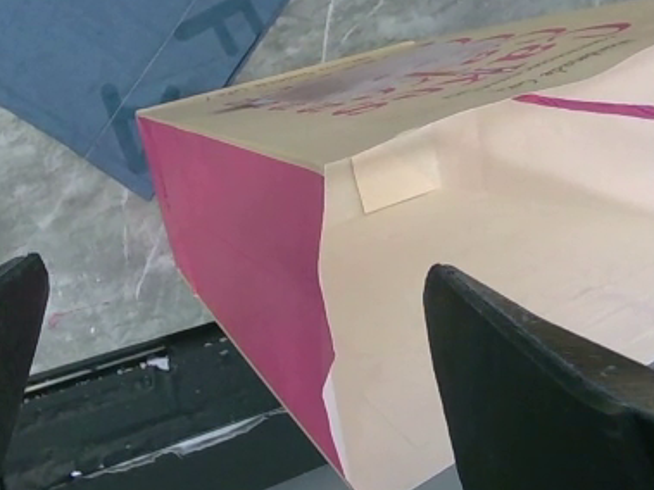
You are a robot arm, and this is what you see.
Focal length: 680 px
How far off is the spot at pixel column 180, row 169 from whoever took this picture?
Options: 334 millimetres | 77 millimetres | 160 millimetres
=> 334 millimetres
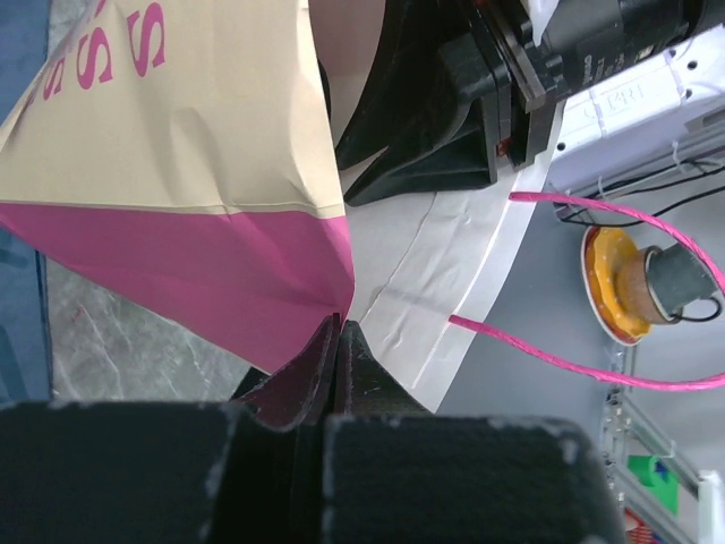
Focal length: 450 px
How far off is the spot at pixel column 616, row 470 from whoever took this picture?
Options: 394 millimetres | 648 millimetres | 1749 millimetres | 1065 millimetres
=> 648 millimetres
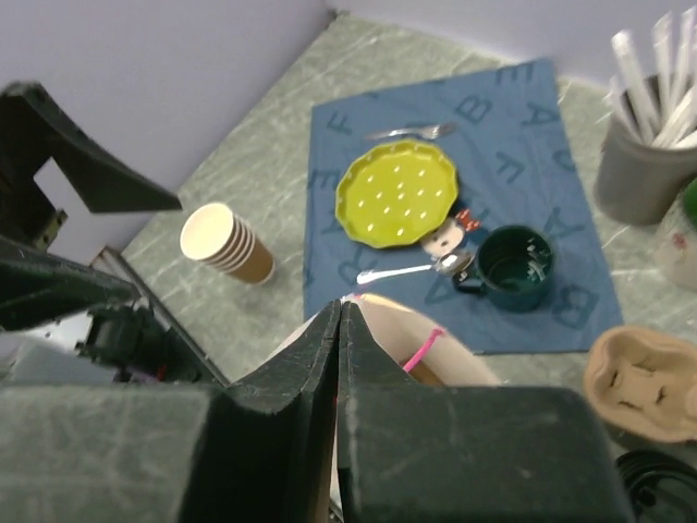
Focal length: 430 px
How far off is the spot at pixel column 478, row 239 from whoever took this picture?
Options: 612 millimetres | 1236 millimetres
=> 612 millimetres
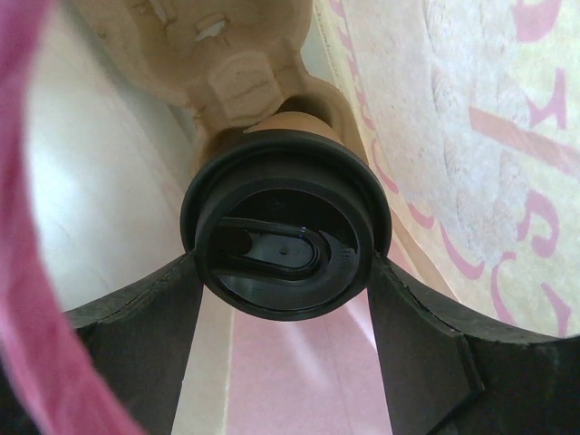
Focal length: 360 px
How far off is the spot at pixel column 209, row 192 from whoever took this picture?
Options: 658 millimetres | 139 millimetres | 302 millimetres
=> 139 millimetres
